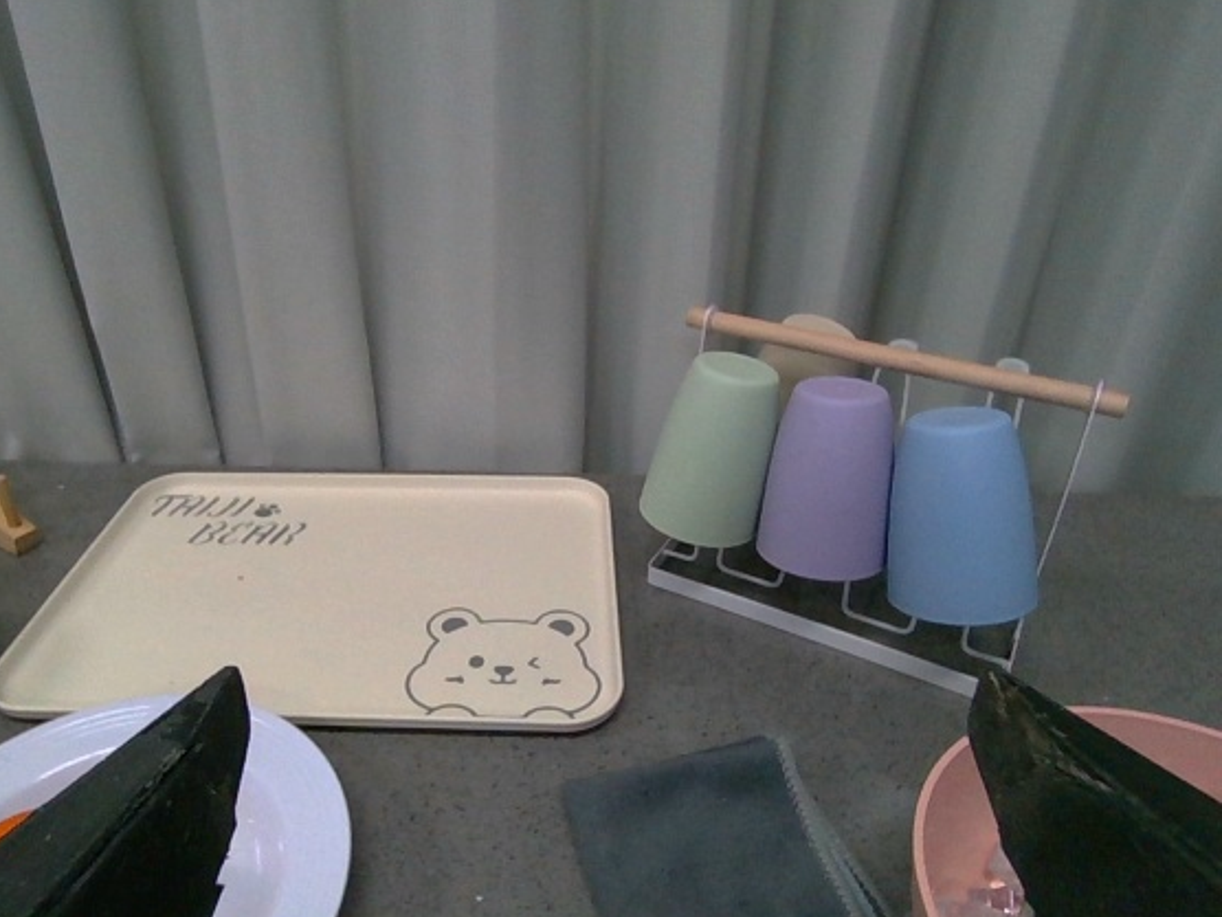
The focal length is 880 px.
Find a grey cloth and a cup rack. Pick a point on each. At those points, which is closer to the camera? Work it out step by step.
Grey cloth: pixel (735, 904), depth ≈ 38.9 cm
Cup rack: pixel (849, 619), depth ≈ 56.2 cm
Compare the depths: 38.9 < 56.2
Closer to the camera: grey cloth
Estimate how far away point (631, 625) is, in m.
0.57
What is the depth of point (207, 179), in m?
0.66
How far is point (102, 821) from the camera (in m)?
0.07
